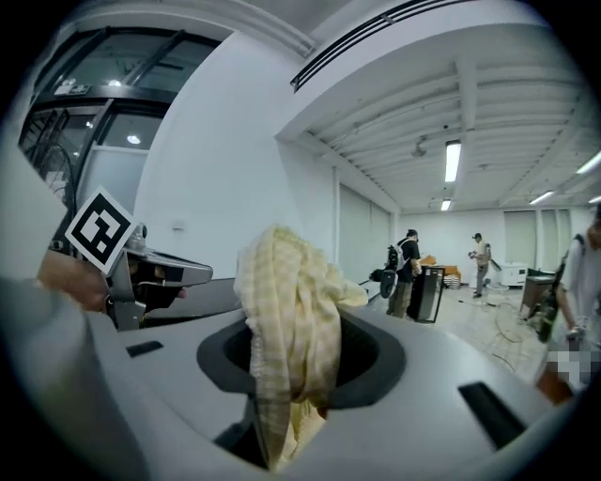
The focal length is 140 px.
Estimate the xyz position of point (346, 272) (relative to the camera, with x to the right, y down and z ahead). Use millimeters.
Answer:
(789, 697, 2549)

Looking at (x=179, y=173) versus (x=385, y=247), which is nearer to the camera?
(x=179, y=173)

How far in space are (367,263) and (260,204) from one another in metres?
2.91

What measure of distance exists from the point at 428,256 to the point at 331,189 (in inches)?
160.67

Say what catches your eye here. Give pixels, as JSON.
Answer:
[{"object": "cloth", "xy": [286, 329]}]

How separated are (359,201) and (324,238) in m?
1.60

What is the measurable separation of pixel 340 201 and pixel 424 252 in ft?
13.02

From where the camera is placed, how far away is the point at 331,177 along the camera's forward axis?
2.09 metres

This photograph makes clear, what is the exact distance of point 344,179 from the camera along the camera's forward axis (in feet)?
8.07

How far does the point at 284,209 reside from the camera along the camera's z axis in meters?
1.50

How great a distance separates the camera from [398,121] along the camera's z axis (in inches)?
46.56

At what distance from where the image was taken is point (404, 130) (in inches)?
50.65

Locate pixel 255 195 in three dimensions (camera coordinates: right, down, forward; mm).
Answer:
(-458, -381, 1277)

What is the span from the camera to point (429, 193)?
9.786 feet

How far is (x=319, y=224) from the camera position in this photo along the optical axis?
188.1 cm

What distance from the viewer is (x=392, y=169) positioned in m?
2.30

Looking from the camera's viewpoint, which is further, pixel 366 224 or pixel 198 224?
pixel 366 224

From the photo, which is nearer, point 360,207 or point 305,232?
point 305,232
